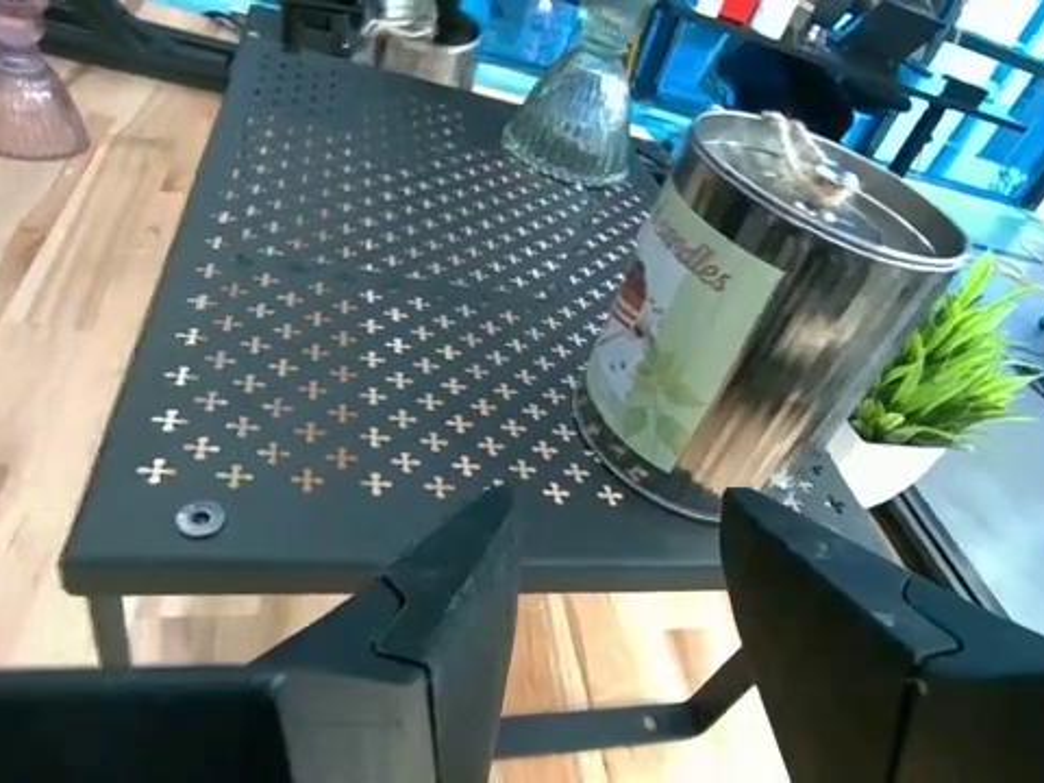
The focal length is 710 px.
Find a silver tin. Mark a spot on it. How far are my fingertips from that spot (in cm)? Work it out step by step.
Where the fingertips would meet: at (633, 512), depth: about 10.9 cm
Silver tin: at (853, 259), depth: about 15.1 cm
Forward = object depth - fingertip depth = 15.1 - 10.9 = 4.2 cm
Right of the fingertips: about 5.1 cm
Down from the fingertips: about -4.7 cm
Straight-line distance = sqrt(forward^2 + right^2 + down^2) = sqrt(4.2^2 + 5.1^2 + (-4.7)^2) = 8.1 cm
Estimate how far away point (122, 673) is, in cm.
3.5
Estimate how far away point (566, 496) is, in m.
0.194
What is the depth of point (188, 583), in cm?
14.9
